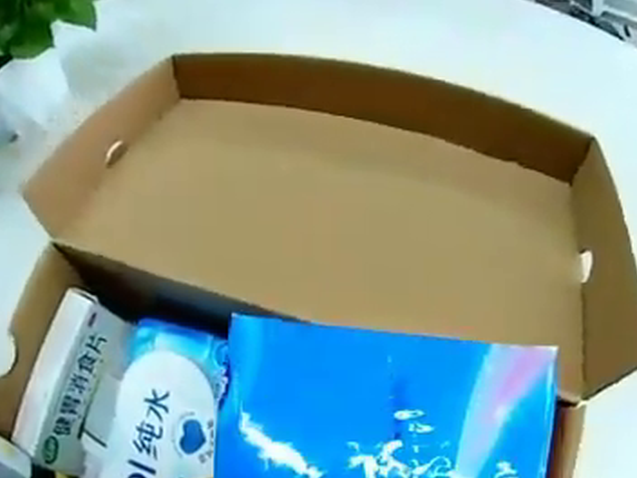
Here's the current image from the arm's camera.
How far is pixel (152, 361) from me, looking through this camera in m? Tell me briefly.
Pixel (152, 361) sits about 0.174 m away.
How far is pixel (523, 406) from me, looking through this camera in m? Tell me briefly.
Pixel (523, 406) sits about 0.071 m away.
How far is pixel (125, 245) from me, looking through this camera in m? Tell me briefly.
Pixel (125, 245) sits about 0.180 m away.
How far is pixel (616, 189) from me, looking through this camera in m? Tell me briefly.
Pixel (616, 189) sits about 0.147 m away.
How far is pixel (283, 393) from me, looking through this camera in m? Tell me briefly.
Pixel (283, 393) sits about 0.077 m away.
